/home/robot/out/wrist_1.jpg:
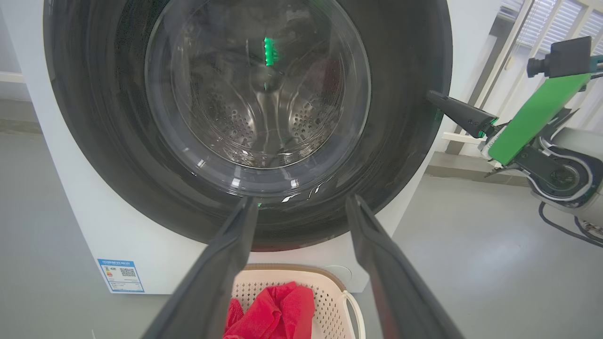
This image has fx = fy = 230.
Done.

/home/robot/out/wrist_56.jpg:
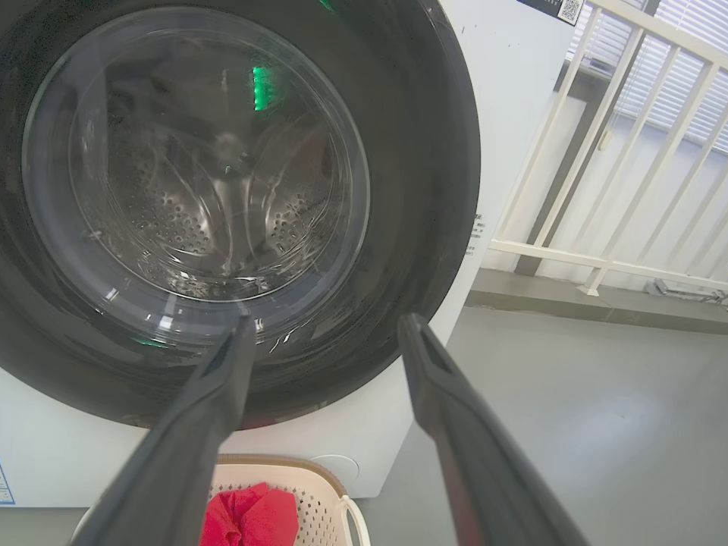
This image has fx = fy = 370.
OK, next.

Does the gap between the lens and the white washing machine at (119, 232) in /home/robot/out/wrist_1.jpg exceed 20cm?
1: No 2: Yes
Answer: 2: Yes
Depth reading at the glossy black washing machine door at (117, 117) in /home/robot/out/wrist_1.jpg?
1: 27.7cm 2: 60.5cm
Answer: 1: 27.7cm
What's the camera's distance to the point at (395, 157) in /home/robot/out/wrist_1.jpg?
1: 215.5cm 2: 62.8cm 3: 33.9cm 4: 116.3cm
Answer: 3: 33.9cm
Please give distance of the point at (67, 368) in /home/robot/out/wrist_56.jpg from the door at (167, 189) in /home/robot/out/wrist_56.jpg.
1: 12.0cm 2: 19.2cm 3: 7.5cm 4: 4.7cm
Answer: 2: 19.2cm
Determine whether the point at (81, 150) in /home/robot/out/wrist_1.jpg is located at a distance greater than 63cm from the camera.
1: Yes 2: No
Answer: 2: No
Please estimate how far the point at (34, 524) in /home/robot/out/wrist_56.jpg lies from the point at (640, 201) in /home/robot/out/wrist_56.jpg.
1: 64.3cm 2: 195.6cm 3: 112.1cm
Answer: 2: 195.6cm
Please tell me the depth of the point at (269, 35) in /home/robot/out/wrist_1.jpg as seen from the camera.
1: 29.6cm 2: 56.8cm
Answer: 1: 29.6cm
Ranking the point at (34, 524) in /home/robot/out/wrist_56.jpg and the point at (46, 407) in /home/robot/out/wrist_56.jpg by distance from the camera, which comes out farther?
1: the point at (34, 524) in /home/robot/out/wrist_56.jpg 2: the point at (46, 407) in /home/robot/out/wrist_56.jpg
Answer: 1: the point at (34, 524) in /home/robot/out/wrist_56.jpg
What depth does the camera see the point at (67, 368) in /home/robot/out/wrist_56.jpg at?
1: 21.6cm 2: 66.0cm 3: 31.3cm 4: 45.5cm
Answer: 3: 31.3cm
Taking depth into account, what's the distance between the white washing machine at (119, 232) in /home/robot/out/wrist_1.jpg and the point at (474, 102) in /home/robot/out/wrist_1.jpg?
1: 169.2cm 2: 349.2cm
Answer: 1: 169.2cm
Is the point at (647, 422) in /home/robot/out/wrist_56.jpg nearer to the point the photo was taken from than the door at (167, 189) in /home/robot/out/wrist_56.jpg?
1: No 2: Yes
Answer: 1: No
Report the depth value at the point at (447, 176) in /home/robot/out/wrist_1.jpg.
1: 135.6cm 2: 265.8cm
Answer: 1: 135.6cm
